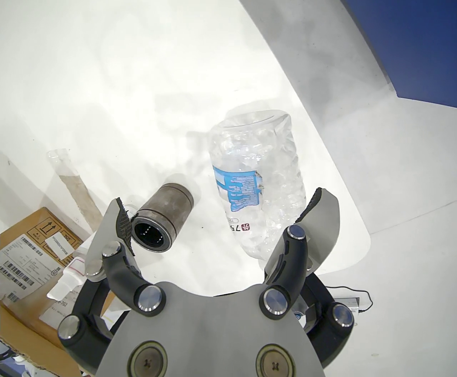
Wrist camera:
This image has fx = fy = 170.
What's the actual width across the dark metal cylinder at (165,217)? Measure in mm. 48 millimeters.
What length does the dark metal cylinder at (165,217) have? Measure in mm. 82 millimeters.
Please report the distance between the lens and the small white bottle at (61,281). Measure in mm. 170 millimeters.
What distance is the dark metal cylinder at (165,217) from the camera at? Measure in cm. 18 centimeters.
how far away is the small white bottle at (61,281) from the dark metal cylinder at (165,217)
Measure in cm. 12 centimeters.
